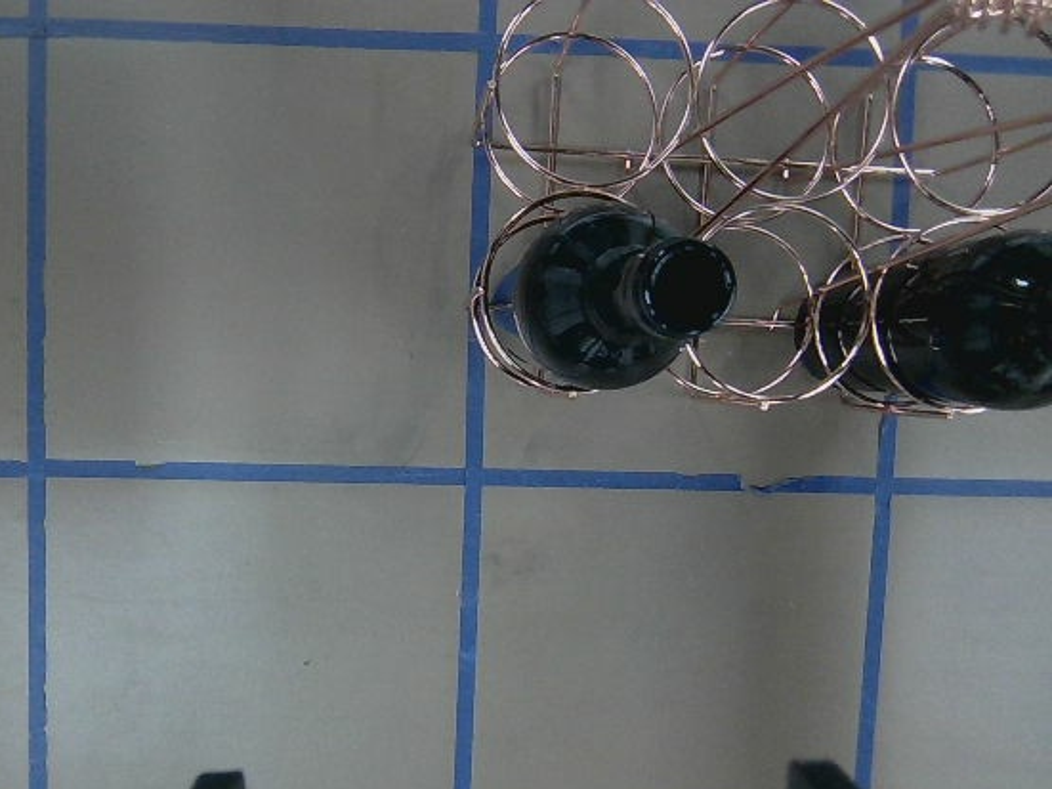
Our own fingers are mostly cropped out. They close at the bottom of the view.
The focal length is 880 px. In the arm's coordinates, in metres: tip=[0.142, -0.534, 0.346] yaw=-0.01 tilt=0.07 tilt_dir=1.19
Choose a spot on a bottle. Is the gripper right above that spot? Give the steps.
Bottle: pixel (965, 314)
Spot straight below the gripper: (453, 546)
Gap right in the picture ≈ 0.199 m
Gap up in the picture ≈ 0.107 m
Picture right, in the arm's axes = (cos(yaw), sin(yaw)) = (cos(-0.01), sin(-0.01)) = (1.000, -0.010)
Picture up, in the arm's axes = (-sin(yaw), cos(yaw)) = (0.010, 1.000)
Move = gap right × picture right + gap up × picture up = 0.199 × (1.000, -0.010) + 0.107 × (0.010, 1.000) = (0.200, 0.105) m
Goal = tip + move = (0.142, -0.534) + (0.200, 0.105) = (0.342, -0.429) m
Distance to move = √(0.200² + 0.105²) = 0.226 m
Lined up (within 0.02 m)? 0.226 ≥ 0.02, so no
